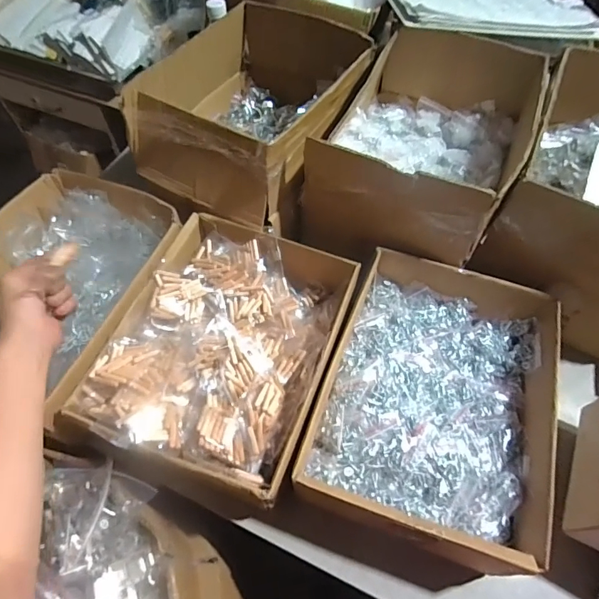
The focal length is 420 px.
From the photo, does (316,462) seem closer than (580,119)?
Yes

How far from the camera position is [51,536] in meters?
0.425

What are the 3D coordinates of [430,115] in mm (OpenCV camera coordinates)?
(222, -312, 720)

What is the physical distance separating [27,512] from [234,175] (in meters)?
0.420

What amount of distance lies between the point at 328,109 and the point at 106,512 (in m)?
0.564

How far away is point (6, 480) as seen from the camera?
0.342 m

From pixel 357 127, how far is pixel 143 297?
422mm

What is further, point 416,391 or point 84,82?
point 84,82

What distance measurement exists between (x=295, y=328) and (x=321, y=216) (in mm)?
171

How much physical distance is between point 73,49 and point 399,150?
818 mm

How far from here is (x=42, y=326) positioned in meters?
0.449

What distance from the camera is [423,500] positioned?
0.458m

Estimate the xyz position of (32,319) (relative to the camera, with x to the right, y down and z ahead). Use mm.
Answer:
(-278, 21, 440)

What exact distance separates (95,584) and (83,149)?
45.70 inches

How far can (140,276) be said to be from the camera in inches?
21.12

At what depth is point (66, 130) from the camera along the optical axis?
1.228 m

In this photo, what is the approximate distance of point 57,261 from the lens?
0.436 meters

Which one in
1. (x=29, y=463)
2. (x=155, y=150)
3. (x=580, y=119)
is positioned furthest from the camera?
(x=580, y=119)

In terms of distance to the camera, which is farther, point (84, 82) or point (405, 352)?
point (84, 82)

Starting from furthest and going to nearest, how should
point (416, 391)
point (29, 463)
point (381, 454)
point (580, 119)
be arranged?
point (580, 119) > point (416, 391) > point (381, 454) > point (29, 463)

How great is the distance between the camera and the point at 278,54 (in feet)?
2.468

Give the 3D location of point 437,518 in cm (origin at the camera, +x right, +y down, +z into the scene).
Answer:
(14.6, 23.2, 44.9)

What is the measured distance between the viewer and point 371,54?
637mm
